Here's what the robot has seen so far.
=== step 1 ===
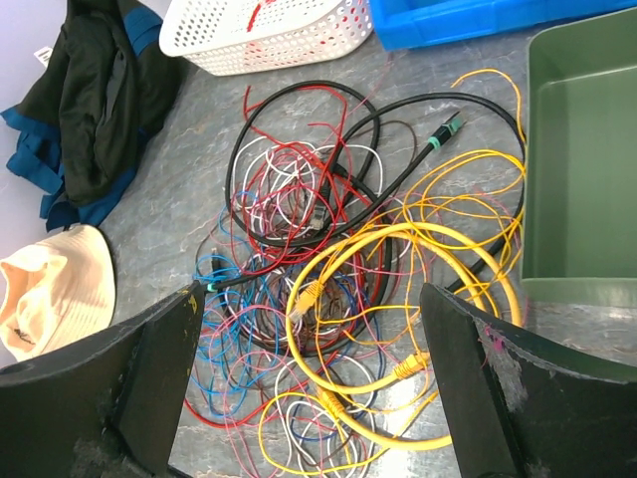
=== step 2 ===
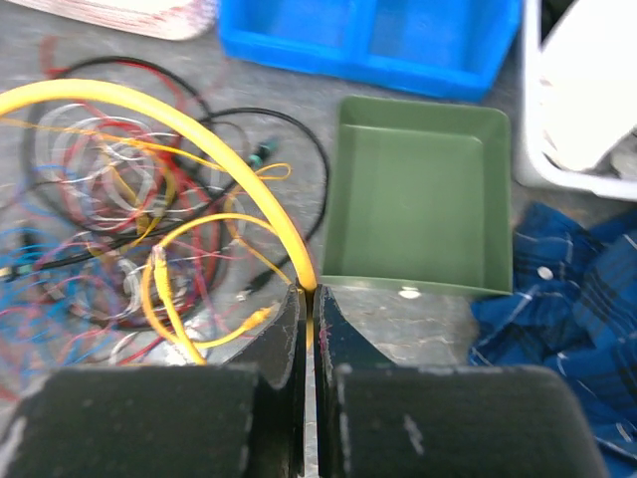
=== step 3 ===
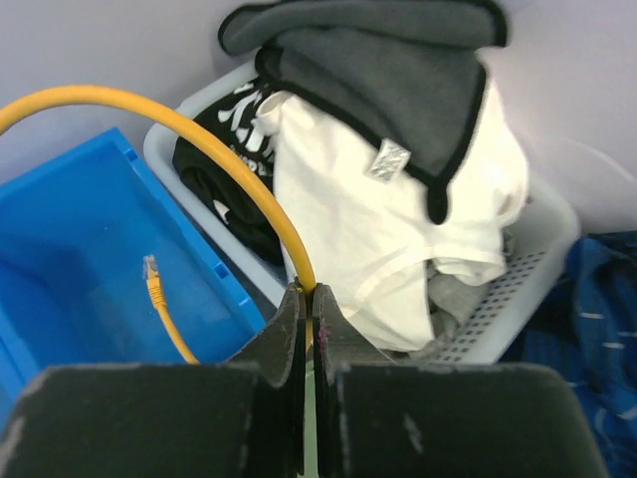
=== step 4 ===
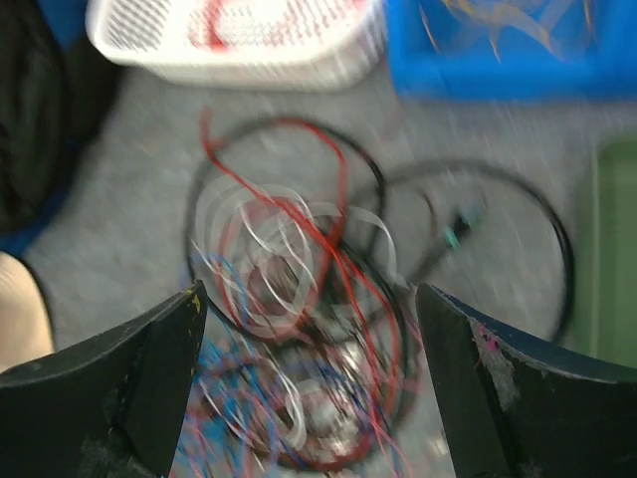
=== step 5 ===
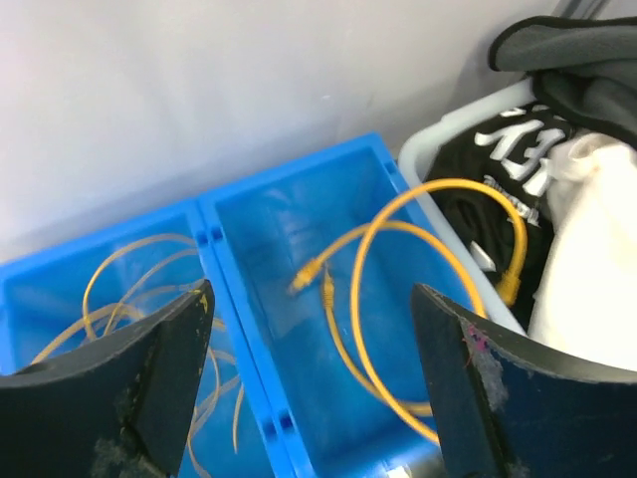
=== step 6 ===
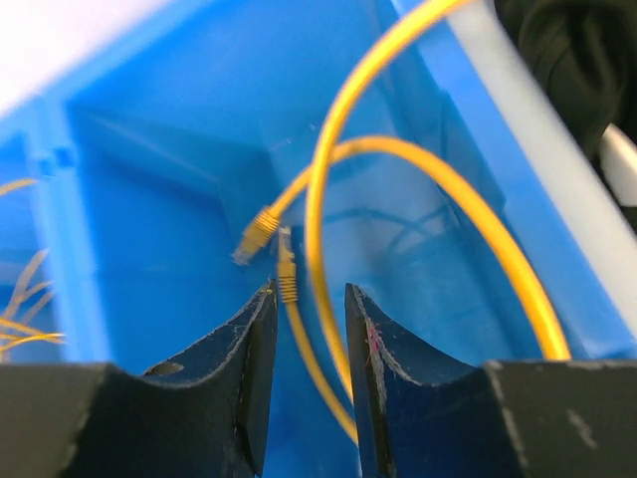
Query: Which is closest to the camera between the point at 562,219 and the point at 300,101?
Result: It's the point at 562,219.
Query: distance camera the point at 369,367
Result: 86 mm.
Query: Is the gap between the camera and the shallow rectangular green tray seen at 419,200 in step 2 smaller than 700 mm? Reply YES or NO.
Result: YES
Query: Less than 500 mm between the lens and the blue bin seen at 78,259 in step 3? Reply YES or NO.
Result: YES
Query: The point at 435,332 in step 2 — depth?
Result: It's roughly 420 mm from the lens.
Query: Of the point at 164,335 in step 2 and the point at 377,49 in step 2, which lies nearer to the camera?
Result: The point at 164,335 in step 2 sits closer.
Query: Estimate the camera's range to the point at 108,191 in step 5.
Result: Maybe 302 mm.
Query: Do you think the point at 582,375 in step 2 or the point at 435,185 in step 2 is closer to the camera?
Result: The nearer one is the point at 582,375 in step 2.
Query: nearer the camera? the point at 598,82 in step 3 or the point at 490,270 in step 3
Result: The point at 598,82 in step 3 is in front.
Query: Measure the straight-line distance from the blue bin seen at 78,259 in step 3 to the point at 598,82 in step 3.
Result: Roughly 492 mm in a straight line.
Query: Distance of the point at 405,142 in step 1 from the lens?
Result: Roughly 394 mm.
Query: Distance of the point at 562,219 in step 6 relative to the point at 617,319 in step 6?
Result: About 27 mm apart.
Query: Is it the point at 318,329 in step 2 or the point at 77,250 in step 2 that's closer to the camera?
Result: The point at 318,329 in step 2 sits closer.
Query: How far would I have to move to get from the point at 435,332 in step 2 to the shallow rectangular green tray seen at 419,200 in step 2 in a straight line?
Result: My estimate is 149 mm.
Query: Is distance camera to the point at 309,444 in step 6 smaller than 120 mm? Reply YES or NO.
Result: NO
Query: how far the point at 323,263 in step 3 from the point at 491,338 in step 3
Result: The distance is about 146 mm.
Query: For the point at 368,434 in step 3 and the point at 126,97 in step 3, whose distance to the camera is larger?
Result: The more distant is the point at 126,97 in step 3.
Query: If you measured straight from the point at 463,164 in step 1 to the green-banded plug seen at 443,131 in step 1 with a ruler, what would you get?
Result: It comes to 36 mm.
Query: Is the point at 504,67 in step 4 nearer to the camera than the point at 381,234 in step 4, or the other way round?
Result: That's the point at 504,67 in step 4.
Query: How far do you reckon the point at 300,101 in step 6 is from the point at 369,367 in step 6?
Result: Somewhere around 166 mm.
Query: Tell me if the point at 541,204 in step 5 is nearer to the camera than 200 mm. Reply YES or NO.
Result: NO
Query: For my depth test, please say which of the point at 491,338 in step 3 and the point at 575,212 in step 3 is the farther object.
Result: The point at 575,212 in step 3, it's more distant.
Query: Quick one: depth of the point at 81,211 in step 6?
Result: It's about 152 mm away.
